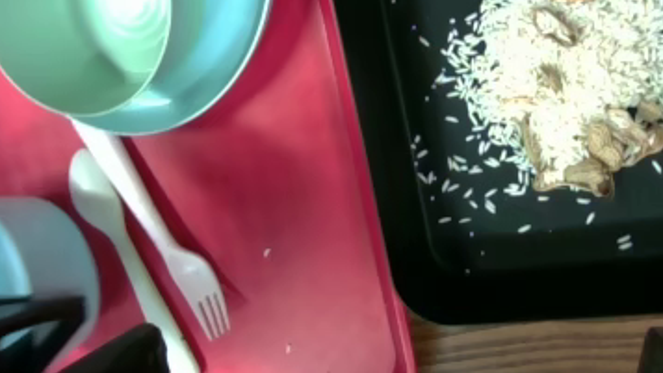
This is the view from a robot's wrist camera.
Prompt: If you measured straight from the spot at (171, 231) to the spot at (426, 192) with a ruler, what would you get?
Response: Looks like 158 mm.

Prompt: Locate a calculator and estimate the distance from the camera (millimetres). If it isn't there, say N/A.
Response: N/A

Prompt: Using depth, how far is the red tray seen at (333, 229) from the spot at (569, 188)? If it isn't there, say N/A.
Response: I'd say 126 mm.

